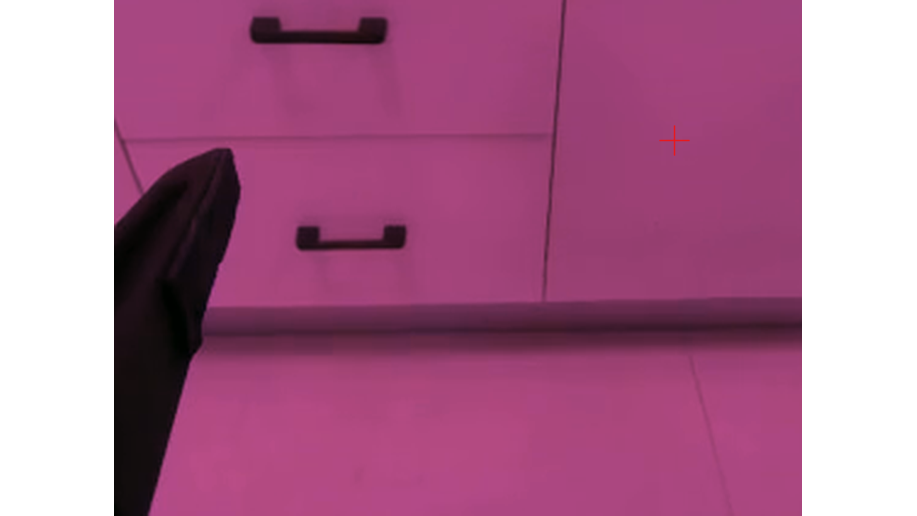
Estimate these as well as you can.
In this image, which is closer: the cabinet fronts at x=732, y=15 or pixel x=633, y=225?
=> Looks like the cabinet fronts at x=732, y=15.
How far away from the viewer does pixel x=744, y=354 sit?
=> 88.4 centimetres.
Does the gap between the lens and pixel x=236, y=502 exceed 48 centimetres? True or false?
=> True.
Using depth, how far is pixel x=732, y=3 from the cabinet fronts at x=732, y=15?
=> Just about 1.0 centimetres.
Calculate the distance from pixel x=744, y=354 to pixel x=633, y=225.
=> 24.8 centimetres
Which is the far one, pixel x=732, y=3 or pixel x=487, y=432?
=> I'd go with pixel x=487, y=432.
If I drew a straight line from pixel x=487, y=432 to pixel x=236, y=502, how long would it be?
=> About 25.1 centimetres.
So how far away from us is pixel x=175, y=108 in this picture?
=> Somewhere near 65.6 centimetres.
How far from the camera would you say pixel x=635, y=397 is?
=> 85.1 centimetres from the camera.
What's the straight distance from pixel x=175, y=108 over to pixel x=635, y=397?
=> Around 53.6 centimetres.
